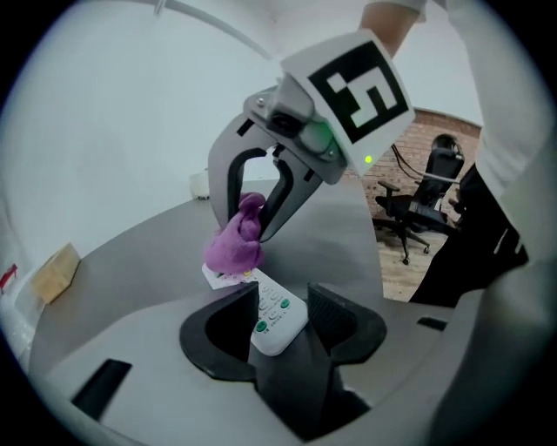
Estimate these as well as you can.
- lens-to-remote control seen at (276,320) distance: 86 mm
- depth reading for the surface at (355,144): 91 mm
- nearest pick (the surface at (331,270), the surface at (345,287)): The surface at (345,287)
- which nearer the surface at (362,266) vs the surface at (211,210): The surface at (362,266)
- the surface at (334,196) vs the surface at (381,158) farther: The surface at (381,158)
